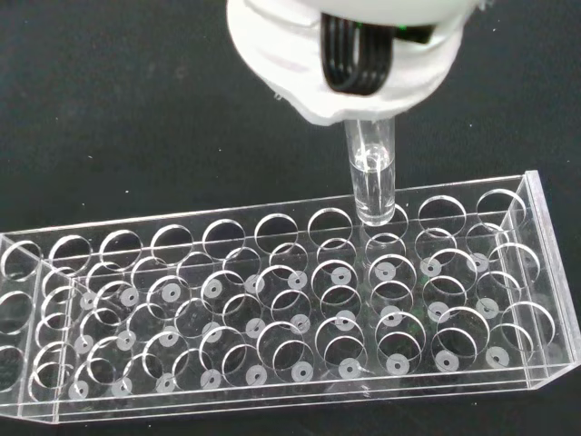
Estimate depth: the spot at (207, 193). I need it in centimeters.
33.8 cm

Check whether the distance from the camera to the spot at (552, 96) exceeds 79 cm.
nope

Estimate the camera's range to the spot at (45, 334). I need it in centimeters.
29.4 cm

